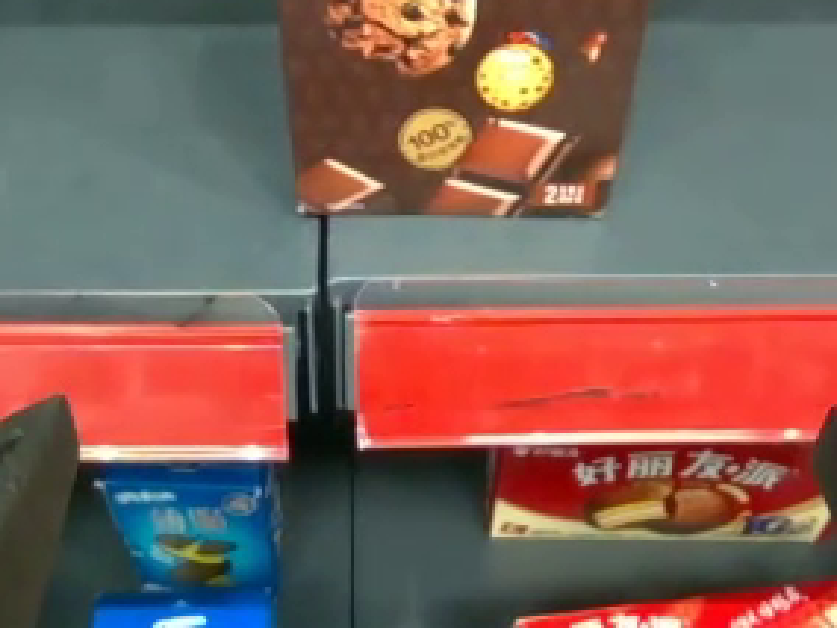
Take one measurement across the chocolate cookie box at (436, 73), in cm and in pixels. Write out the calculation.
Physical span: about 9.6 cm
Opposite edges: (287, 73), (635, 73)
Apparent span = 635 - 287 = 348 px
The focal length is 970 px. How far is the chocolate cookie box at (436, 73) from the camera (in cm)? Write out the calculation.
Depth = focal length * physical span / apparent span = 970 * 9.6 / 348 = 26.8 cm
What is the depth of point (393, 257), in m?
0.29
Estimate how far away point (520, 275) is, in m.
0.29
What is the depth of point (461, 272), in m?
0.29
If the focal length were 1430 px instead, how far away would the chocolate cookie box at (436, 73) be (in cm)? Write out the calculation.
Depth = focal length * physical span / apparent span = 1430 * 9.6 / 348 = 39.4 cm
